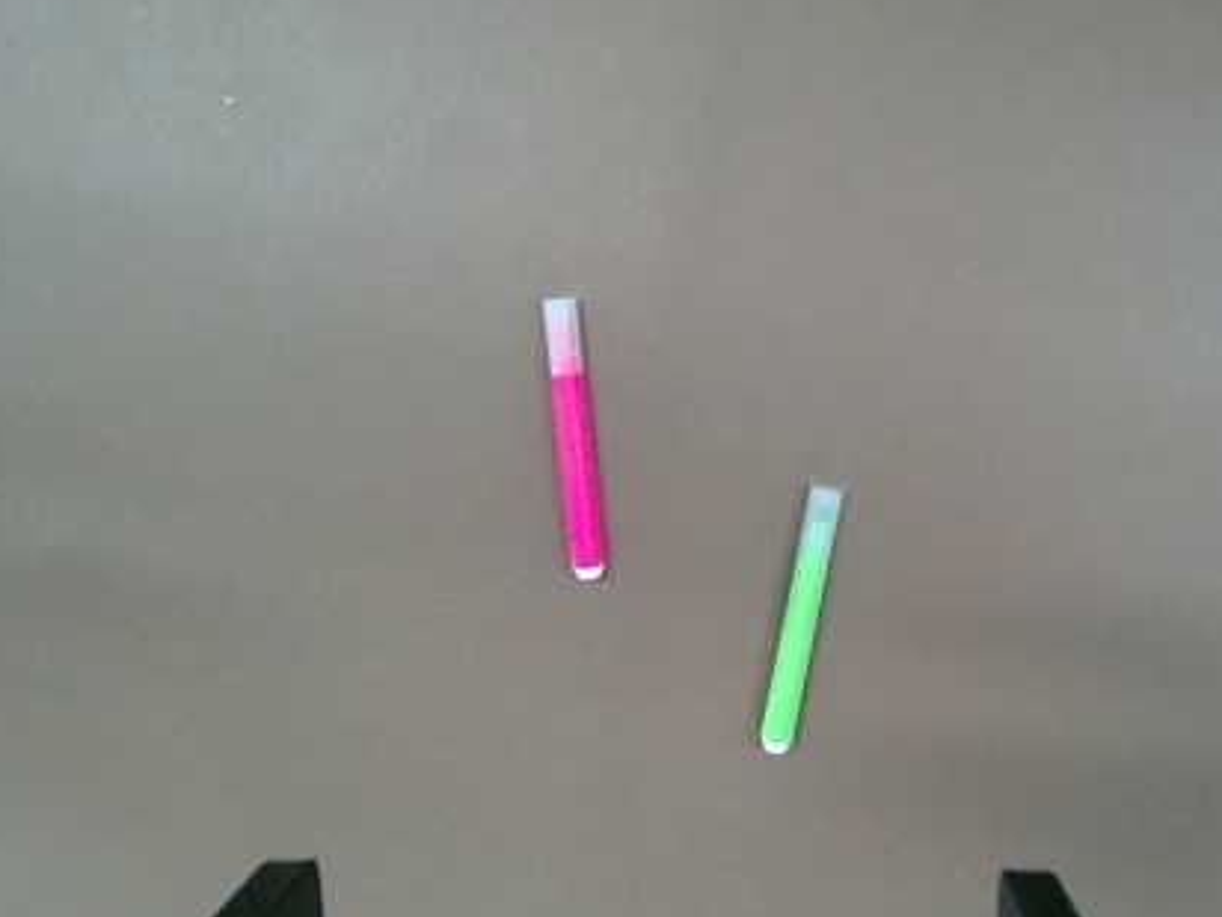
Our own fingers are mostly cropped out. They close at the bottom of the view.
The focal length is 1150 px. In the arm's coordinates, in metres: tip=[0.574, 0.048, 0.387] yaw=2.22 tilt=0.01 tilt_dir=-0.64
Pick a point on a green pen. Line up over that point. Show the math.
Green pen: pixel (823, 503)
Spot straight below the gripper: (730, 506)
Gap right in the picture ≈ 0.044 m
Gap up in the picture ≈ 0.002 m
Picture right, in the arm's axes = (cos(yaw), sin(yaw)) = (cos(2.22), sin(2.22)) = (-0.605, 0.797)
Picture up, in the arm's axes = (-sin(yaw), cos(yaw)) = (-0.797, -0.605)
Move = gap right · picture right + gap up · picture up = 0.044 · (-0.605, 0.797) + 0.002 · (-0.797, -0.605) = (-0.028, 0.034) m
New position = tip + move = (0.574, 0.048) + (-0.028, 0.034) = (0.546, 0.082) m
Length of the move = √((-0.028)² + 0.034²) = 0.044 m
Lined up to begin with (within 0.02 m)? 0.044 ≥ 0.02, so no
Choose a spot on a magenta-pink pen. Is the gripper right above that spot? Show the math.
Magenta-pink pen: pixel (573, 416)
Spot straight below the gripper: (730, 506)
Gap right in the picture ≈ -0.072 m
Gap up in the picture ≈ 0.044 m
Picture right, in the arm's axes = (cos(yaw), sin(yaw)) = (cos(2.22), sin(2.22)) = (-0.605, 0.797)
Picture up, in the arm's axes = (-sin(yaw), cos(yaw)) = (-0.797, -0.605)
Move = gap right · picture right + gap up · picture up = -0.072 · (-0.605, 0.797) + 0.044 · (-0.797, -0.605) = (0.008, -0.084) m
New position = tip + move = (0.574, 0.048) + (0.008, -0.084) = (0.582, -0.036) m
Length of the move = √(0.008² + (-0.084)²) = 0.084 m
Lined up (within 0.02 m)? 0.084 ≥ 0.02, so no
